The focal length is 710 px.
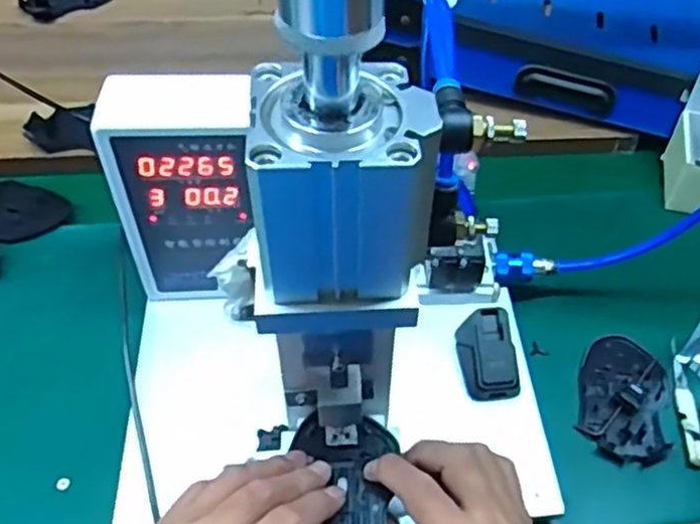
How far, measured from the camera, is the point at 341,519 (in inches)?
17.41

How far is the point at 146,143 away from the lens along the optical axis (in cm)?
48.9

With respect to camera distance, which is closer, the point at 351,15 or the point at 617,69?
the point at 351,15

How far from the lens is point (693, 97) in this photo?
2.276 feet

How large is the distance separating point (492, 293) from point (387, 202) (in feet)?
1.146

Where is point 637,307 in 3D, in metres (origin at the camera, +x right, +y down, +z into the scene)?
(0.261, 0.041, 0.623)

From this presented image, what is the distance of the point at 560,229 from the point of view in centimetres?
70.9

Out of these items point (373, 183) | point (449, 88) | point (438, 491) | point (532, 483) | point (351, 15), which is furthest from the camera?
point (532, 483)

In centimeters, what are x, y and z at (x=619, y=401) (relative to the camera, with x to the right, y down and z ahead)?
(22.0, 11.4, 56.0)

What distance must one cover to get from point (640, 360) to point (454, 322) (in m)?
0.166

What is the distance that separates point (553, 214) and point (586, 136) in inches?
4.46

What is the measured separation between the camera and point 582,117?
761 millimetres

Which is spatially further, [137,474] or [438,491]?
[137,474]

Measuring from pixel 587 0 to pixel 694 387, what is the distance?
1.989ft

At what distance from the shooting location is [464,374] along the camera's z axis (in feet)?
1.803

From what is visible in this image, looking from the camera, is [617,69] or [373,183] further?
[617,69]

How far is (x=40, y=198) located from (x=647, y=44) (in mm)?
736

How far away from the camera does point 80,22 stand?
2.960 ft

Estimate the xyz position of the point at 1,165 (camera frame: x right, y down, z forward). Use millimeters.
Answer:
(-338, -94, 737)

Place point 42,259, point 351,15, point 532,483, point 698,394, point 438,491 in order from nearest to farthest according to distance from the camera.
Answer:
1. point 351,15
2. point 438,491
3. point 532,483
4. point 698,394
5. point 42,259

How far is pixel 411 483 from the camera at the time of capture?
428 millimetres

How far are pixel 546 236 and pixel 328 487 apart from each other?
371mm

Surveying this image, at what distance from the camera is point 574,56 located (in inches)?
28.04
